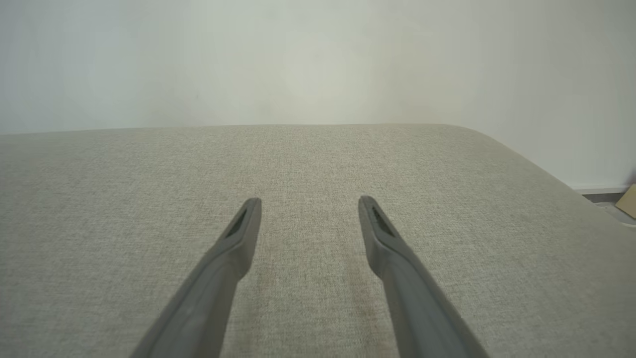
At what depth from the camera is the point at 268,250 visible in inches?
5.94

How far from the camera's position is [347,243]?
0.158 meters

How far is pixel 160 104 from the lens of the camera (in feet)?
1.592

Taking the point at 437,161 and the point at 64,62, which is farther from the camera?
the point at 64,62

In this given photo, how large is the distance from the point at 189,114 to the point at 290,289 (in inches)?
19.06

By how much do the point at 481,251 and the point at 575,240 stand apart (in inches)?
3.43

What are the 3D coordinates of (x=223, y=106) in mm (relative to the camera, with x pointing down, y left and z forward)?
(-146, 189, 500)

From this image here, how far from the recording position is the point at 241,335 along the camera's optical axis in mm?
113

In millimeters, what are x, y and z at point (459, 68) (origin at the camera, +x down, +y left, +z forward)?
(-227, -299, 499)

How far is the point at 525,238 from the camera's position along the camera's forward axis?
171mm

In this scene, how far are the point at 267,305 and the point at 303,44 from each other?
0.453 m

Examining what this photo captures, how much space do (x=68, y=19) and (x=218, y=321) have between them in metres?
0.603

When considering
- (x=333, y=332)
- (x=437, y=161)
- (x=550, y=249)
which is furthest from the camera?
(x=437, y=161)

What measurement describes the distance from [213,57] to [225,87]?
56mm

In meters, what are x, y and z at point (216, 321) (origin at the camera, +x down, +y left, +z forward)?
(0.040, 0.028, 0.067)

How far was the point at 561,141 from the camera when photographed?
2.018 feet

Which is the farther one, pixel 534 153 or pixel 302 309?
pixel 534 153

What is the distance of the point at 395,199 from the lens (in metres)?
0.198

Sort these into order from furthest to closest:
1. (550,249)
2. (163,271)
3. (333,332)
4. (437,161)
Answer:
(437,161) > (550,249) > (163,271) > (333,332)

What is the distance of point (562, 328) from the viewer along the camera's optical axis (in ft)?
0.393

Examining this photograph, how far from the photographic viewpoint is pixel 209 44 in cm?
43.8

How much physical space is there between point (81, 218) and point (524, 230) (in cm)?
32.2

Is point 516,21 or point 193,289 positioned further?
point 516,21
